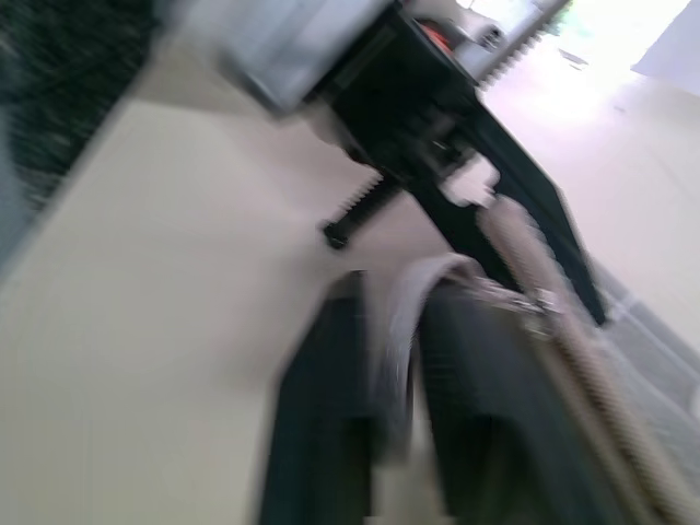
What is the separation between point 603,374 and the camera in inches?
3.15

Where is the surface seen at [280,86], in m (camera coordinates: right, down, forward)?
(-0.015, -0.042, 0.102)

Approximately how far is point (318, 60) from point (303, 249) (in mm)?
81

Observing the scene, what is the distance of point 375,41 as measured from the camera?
110mm

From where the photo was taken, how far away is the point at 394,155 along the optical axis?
0.427ft

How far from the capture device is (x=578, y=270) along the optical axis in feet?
0.40

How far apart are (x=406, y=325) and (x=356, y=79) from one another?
0.237 feet

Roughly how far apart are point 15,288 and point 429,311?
0.409 feet

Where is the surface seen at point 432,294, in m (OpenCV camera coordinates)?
(0.016, 0.006, 0.077)

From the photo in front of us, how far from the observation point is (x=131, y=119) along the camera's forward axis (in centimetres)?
19.6

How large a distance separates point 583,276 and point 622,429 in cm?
5.5

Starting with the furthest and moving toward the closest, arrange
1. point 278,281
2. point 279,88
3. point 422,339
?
point 278,281
point 279,88
point 422,339

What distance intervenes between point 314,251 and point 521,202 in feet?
0.26

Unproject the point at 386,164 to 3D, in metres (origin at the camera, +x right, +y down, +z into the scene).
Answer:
(0.013, -0.030, 0.132)

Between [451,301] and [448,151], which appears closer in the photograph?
[451,301]

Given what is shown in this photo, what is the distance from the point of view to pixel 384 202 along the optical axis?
16.0cm

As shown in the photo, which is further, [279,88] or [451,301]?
[279,88]

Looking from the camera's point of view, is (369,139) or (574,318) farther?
(369,139)

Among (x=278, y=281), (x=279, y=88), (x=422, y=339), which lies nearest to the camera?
(x=422, y=339)

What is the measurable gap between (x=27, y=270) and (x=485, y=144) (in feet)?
0.47

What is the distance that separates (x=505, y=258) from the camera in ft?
0.34

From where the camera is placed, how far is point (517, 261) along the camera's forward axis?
9.9 centimetres

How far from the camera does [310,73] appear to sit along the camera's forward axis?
104 mm
